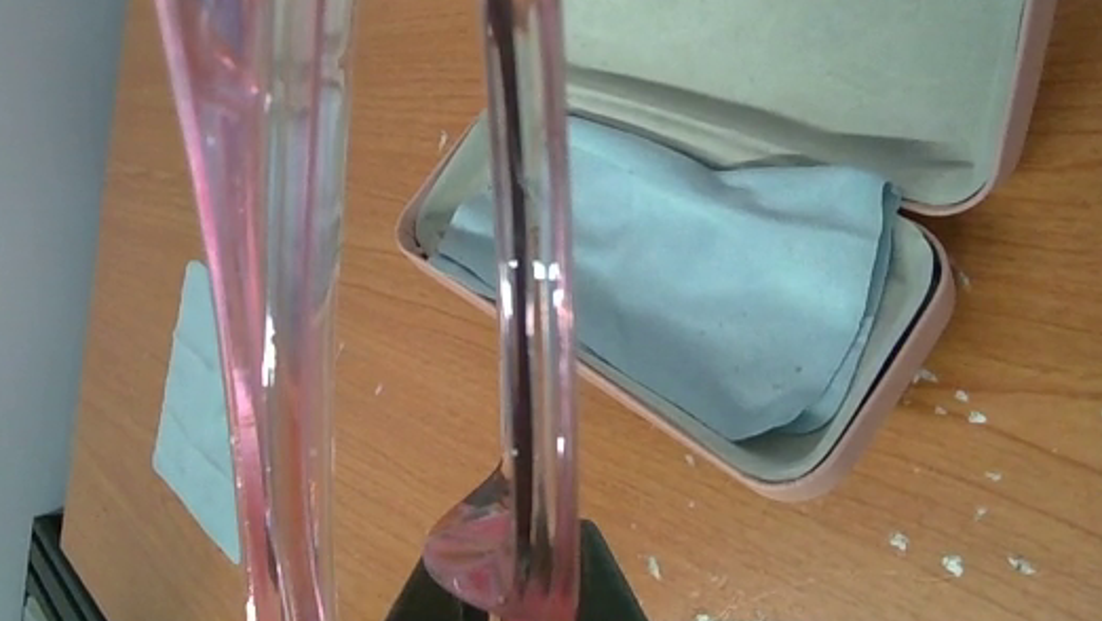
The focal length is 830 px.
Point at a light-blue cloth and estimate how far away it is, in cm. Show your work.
Location: (727, 286)
Opposite edges: (688, 415), (734, 170)
Apparent size = sqrt((734 - 688)^2 + (415 - 170)^2) = 249 px
Actual size ≈ 6.2 cm
Distance from the camera = focal length * actual size / apparent size = 830 * 6.2 / 249 = 20.7 cm
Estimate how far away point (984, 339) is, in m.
0.182
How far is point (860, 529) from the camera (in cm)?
19.9
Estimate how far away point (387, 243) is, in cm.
35.4
